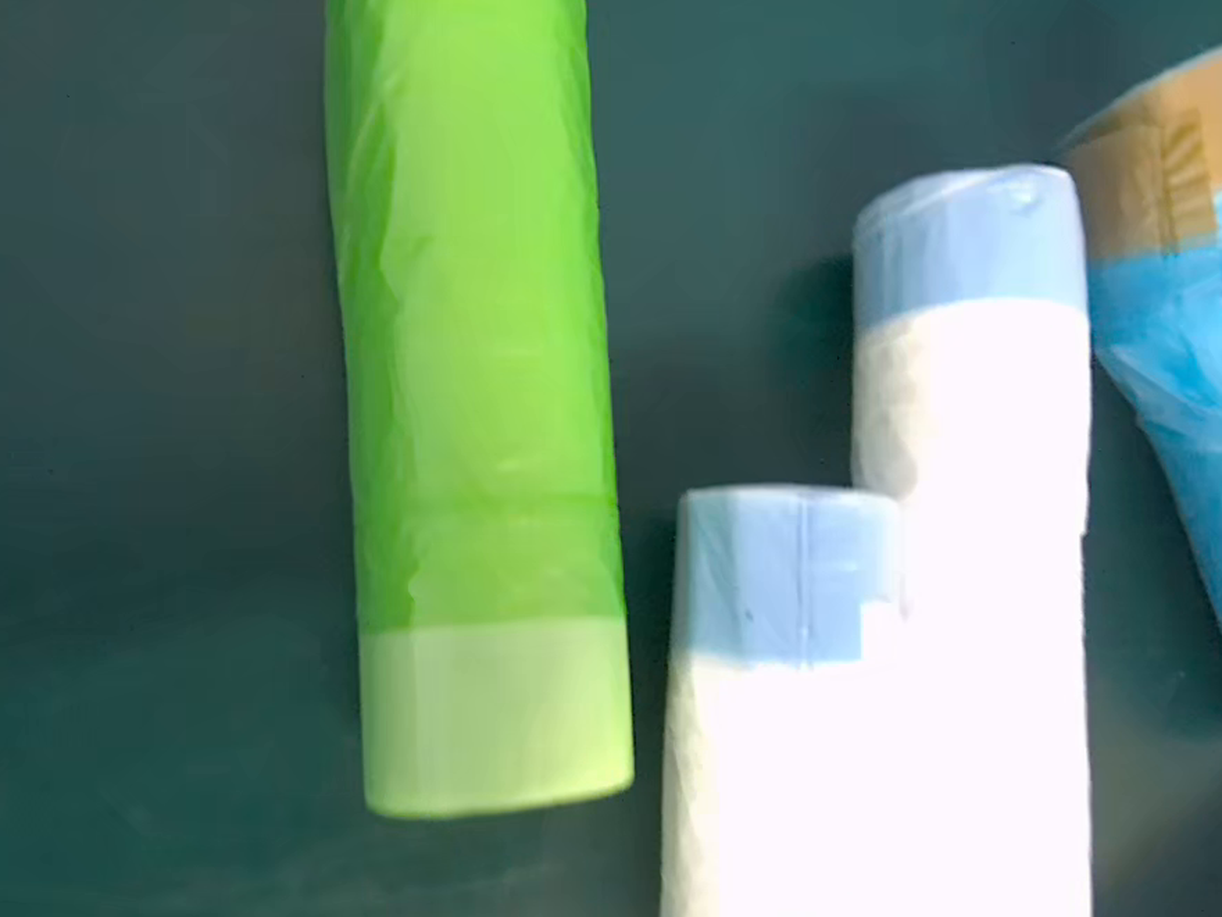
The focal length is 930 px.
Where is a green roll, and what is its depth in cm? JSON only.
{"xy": [458, 97], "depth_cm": 14.7}
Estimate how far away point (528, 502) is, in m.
0.144
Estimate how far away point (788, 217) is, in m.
0.214
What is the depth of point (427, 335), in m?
0.145
